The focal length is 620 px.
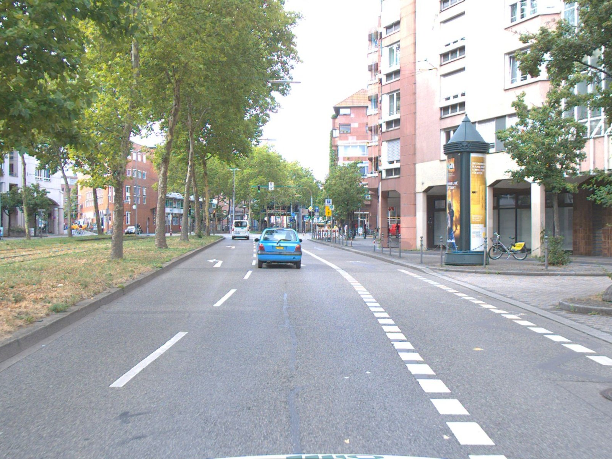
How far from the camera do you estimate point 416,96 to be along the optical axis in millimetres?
34550

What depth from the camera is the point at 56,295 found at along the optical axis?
1093cm

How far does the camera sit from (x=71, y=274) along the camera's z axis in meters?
15.6

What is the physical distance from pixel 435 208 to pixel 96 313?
29372 millimetres

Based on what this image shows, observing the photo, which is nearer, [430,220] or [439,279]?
[439,279]

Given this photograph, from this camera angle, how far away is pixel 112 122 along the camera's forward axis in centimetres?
1958

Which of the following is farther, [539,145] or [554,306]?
[539,145]

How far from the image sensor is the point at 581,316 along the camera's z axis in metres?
10.9

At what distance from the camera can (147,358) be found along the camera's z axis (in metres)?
7.03

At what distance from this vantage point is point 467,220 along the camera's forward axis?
22718 millimetres

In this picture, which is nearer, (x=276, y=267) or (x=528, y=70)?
(x=528, y=70)

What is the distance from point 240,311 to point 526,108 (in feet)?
55.8

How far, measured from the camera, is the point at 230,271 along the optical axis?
20.4 m

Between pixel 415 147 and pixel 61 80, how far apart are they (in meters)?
26.3

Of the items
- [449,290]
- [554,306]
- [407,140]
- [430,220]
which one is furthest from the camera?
[430,220]

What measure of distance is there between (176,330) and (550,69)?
31.0ft

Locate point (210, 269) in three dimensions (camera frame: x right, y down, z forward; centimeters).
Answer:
(-328, 129, 2112)

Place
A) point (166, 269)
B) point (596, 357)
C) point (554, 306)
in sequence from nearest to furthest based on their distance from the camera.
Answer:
point (596, 357)
point (554, 306)
point (166, 269)

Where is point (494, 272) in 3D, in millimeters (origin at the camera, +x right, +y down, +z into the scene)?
(6122, 1349, 20129)

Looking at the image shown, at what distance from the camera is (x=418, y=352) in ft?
25.0

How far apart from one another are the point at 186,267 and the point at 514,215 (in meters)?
18.3

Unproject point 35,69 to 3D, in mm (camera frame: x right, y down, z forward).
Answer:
(-4318, -2431, 9812)

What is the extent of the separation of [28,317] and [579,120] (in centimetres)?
1950
